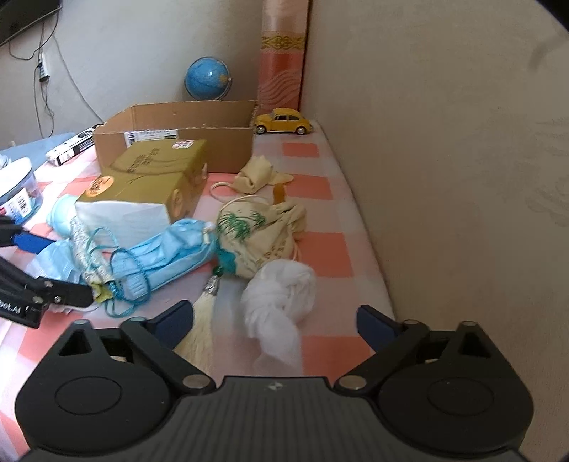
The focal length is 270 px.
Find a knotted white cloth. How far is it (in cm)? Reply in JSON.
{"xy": [281, 294], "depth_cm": 16.1}
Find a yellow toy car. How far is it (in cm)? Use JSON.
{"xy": [283, 123], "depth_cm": 44.7}
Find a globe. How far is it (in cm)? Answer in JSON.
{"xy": [208, 80], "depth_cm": 93.1}
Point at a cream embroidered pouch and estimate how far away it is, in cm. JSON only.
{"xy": [256, 234], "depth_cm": 19.7}
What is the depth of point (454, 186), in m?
0.135
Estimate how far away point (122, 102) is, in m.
1.118
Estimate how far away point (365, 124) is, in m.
0.283
